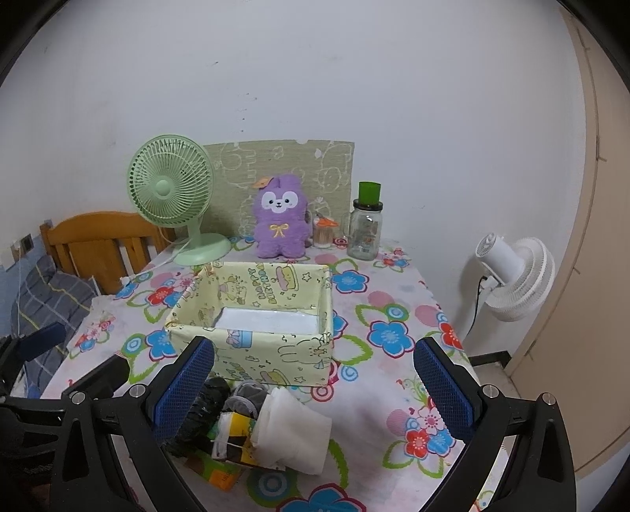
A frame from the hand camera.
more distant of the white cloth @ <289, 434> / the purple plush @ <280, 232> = The purple plush
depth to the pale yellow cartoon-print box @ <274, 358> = 250 mm
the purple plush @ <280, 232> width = 124 mm
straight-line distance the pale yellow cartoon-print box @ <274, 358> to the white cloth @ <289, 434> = 88 mm
